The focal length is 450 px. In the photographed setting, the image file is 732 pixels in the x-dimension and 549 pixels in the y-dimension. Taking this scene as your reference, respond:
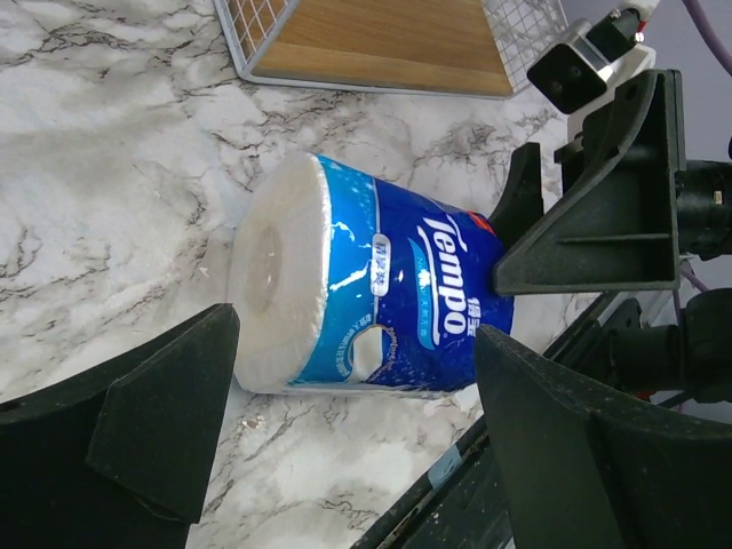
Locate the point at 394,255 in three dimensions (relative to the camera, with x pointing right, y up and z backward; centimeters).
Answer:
(1.0, 1.0, -17.7)

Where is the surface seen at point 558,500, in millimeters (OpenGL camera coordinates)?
(35, -40, -81)

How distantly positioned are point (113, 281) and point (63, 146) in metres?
0.068

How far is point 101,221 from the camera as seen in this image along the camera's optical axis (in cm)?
21.2

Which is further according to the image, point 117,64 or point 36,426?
point 117,64

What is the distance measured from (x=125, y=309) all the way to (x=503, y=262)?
176mm

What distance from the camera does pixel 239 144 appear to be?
26.6 cm

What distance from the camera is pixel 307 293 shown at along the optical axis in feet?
0.548

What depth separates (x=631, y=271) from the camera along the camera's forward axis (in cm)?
20.8

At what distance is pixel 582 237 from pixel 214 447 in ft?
0.571

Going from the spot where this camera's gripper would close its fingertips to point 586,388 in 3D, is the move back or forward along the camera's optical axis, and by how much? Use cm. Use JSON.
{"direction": "back", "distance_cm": 5.9}

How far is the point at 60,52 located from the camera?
21.8 centimetres

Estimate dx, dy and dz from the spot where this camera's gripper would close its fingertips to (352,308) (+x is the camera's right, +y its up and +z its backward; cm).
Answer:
(0.0, 0.8, -1.6)

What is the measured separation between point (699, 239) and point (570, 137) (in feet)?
0.326

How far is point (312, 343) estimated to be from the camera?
0.531 ft

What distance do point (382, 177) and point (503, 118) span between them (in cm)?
19.8

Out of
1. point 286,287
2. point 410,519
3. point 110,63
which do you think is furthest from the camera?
point 410,519

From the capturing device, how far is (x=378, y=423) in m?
0.279

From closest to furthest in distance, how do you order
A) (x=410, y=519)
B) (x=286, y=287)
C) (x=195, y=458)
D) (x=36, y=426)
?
(x=36, y=426), (x=195, y=458), (x=286, y=287), (x=410, y=519)

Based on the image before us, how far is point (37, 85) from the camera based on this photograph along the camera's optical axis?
0.209 m

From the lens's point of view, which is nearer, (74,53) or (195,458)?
(195,458)

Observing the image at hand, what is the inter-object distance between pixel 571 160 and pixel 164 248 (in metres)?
0.246

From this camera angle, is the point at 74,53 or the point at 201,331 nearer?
the point at 201,331

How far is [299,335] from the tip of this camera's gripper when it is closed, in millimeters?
26

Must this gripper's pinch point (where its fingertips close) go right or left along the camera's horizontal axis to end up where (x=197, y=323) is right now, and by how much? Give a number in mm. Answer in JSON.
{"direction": "left", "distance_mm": 44}

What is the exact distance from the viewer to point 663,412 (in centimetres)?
7.6

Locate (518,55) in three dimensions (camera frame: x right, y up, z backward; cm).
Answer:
(17.1, 25.6, -50.7)
